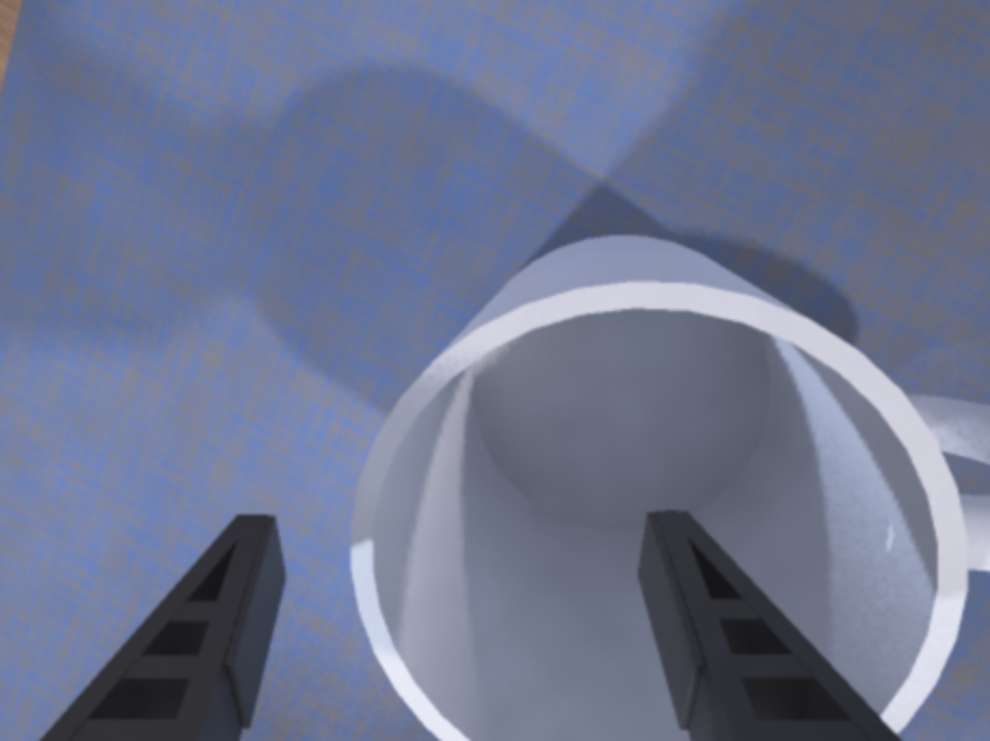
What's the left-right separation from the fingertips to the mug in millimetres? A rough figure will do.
right: 58 mm
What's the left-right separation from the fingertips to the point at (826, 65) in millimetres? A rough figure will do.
right: 76 mm
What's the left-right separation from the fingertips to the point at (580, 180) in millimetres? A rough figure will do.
right: 28 mm
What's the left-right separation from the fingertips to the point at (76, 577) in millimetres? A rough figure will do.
left: 112 mm
